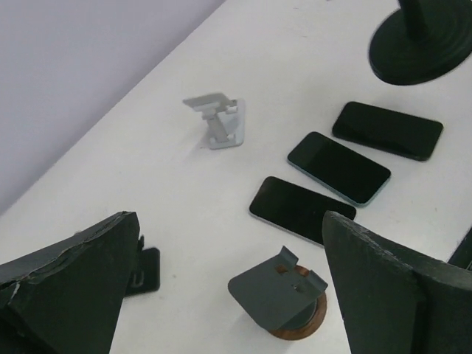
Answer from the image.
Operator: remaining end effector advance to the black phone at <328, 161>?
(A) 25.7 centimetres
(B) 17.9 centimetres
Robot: A
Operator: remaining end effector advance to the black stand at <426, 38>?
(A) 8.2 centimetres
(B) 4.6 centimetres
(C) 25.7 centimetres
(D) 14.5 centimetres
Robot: C
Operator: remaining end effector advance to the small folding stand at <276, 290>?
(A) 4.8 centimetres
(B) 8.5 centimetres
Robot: A
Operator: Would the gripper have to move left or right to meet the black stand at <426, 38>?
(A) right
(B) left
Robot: A
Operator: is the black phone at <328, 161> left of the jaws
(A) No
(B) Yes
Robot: A
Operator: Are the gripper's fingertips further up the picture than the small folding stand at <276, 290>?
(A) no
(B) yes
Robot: B
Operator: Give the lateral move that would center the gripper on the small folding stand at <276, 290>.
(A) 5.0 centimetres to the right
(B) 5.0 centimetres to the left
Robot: A
